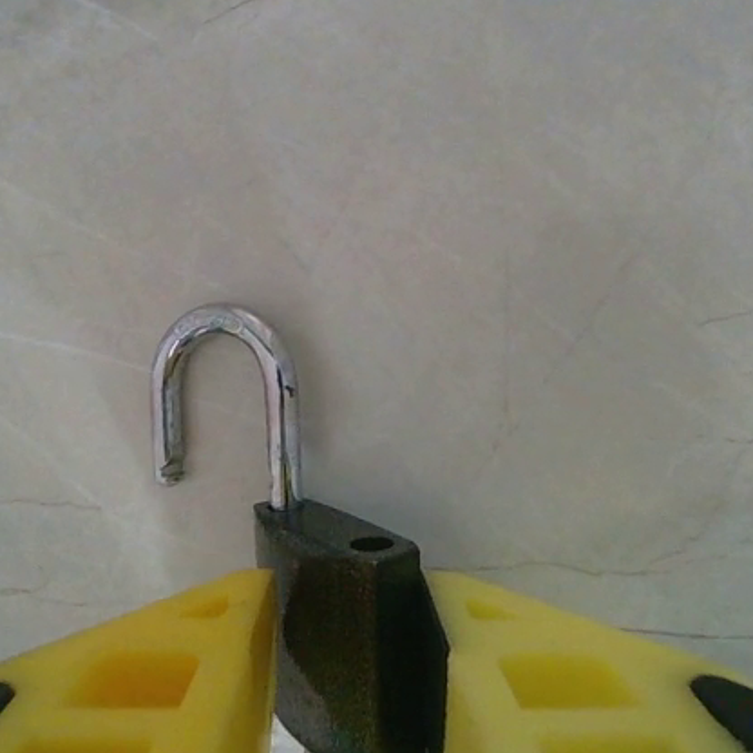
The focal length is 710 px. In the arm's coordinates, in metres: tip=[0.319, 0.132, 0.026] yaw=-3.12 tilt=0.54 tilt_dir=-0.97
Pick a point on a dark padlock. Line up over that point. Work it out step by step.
Dark padlock: pixel (348, 612)
Going straight down, the gripper lands at: (346, 609)
Offset right in the image ≈ 0.003 m
Offset up in the image ≈ 0.003 m
Image right, in the arm's axes = (cos(yaw), sin(yaw)) = (cos(-3.12), sin(-3.12)) = (-1.000, -0.022)
Image up, in the arm's axes = (-sin(yaw), cos(yaw)) = (0.022, -1.000)
Move = offset right · image right + offset up · image up = 0.003 · (-1.000, -0.022) + 0.003 · (0.022, -1.000) = (-0.003, -0.003) m
Goal = tip + move = (0.319, 0.132) + (-0.003, -0.003) = (0.316, 0.129) m
Distance to move = √((-0.003)² + (-0.003)²) = 0.004 m
Lined up already (within 0.02 m)? 0.004 < 0.02, so yes
